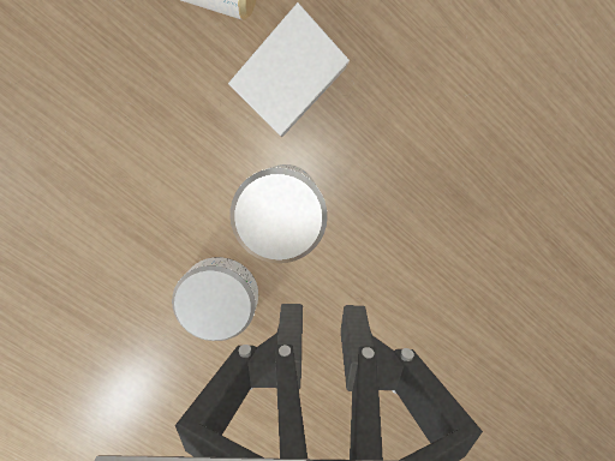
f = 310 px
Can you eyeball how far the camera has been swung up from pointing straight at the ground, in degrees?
about 13°

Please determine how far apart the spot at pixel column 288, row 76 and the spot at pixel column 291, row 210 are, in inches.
about 5.5 inches

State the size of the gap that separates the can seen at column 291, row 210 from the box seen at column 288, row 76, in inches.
about 1.0 inches

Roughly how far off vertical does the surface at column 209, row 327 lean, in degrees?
about 90°

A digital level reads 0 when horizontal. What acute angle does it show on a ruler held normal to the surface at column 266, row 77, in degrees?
about 90°

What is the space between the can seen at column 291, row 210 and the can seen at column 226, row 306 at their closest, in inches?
about 2.2 inches

